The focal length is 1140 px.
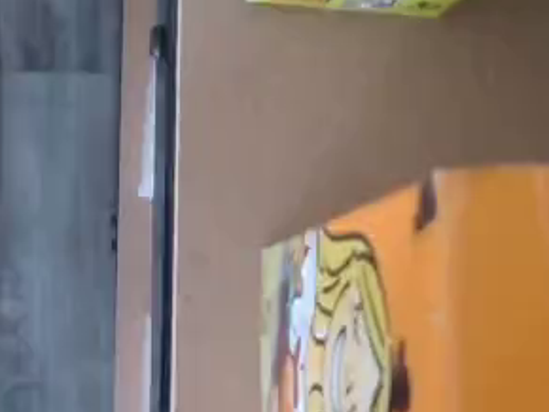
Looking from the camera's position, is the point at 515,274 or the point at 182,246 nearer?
the point at 515,274

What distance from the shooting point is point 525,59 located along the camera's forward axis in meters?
0.286

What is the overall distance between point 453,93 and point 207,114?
6.2 centimetres

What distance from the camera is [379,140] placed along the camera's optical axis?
27.7 centimetres

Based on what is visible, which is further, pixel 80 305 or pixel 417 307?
pixel 80 305

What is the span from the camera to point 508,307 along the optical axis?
122 mm

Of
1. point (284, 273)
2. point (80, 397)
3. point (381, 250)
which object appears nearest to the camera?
point (381, 250)

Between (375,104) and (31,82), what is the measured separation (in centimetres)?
74.6

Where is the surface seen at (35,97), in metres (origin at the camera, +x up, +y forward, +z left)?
(0.094, 0.980, 0.206)

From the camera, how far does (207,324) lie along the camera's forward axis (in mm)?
265

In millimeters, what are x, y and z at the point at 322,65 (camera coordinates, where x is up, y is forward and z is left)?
(34, 277, -12)

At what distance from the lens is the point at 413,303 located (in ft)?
0.433

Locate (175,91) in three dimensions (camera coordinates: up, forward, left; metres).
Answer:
(0.028, 0.275, 0.024)

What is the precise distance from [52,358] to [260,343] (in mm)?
722

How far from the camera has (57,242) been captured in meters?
0.970

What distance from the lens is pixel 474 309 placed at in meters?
0.122

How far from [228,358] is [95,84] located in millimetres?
752

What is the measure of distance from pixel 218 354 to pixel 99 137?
739 mm

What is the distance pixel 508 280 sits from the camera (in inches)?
4.81

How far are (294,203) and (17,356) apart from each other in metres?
0.727

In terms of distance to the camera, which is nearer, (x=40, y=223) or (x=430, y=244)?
(x=430, y=244)

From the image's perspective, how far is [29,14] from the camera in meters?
0.988

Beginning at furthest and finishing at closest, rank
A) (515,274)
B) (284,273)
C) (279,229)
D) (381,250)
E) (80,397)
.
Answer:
(80,397) > (279,229) > (284,273) > (381,250) > (515,274)
